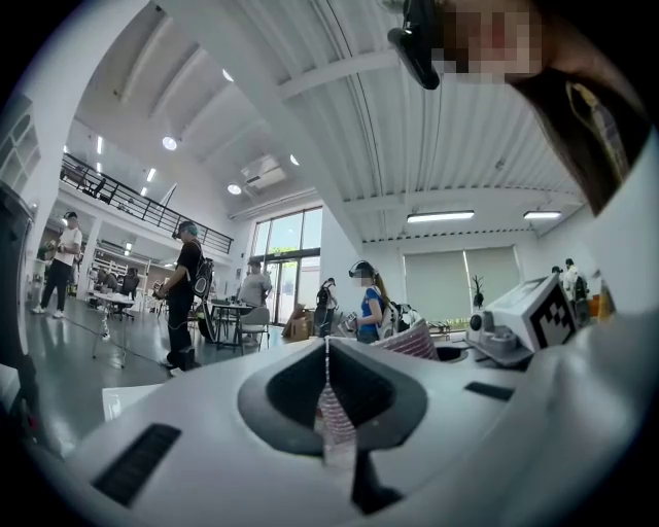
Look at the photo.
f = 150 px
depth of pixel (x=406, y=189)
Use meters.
1.857
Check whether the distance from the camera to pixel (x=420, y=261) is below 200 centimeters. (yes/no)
no
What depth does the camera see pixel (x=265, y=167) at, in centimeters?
449.9
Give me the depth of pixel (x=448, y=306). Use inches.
127.9
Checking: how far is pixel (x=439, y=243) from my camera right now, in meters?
3.571
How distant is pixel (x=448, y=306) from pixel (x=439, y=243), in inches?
65.0
